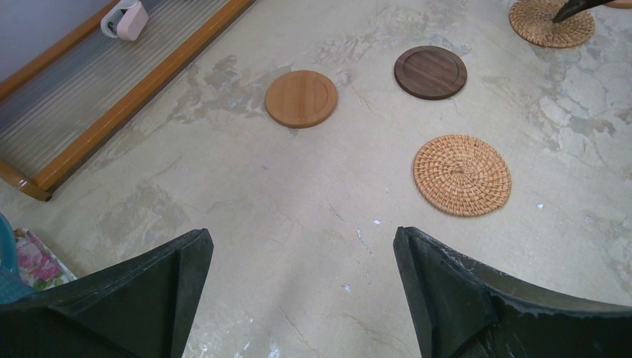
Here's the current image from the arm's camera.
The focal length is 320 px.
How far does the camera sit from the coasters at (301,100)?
Roughly 39.6 cm.
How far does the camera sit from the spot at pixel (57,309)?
Roughly 6.3 cm.
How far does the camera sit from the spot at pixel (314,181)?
Roughly 34.7 cm.
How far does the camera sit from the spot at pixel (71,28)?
Roughly 46.5 cm.
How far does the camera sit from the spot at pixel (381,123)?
Roughly 37.7 cm.
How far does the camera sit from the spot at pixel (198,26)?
Roughly 47.8 cm.
